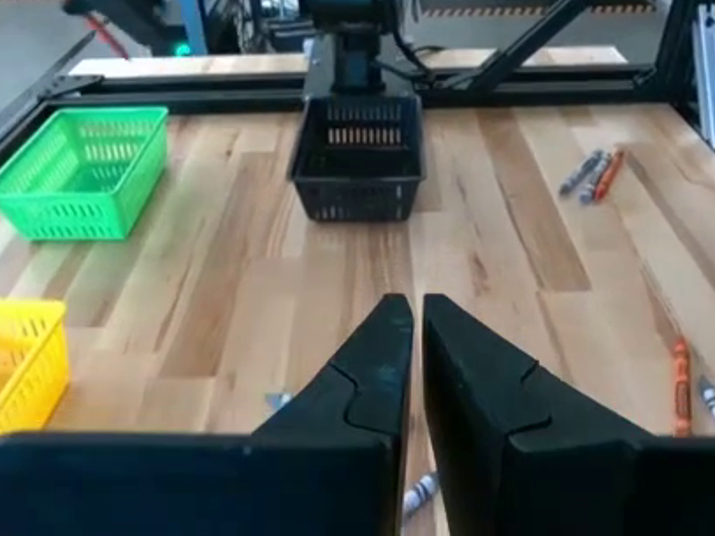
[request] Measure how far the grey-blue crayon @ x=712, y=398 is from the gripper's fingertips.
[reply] 31.7 cm
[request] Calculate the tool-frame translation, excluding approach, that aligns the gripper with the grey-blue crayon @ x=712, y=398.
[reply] 19.8 cm right and 16.0 cm down
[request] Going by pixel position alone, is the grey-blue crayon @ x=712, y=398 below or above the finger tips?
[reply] below
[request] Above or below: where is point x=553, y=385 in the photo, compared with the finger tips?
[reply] below
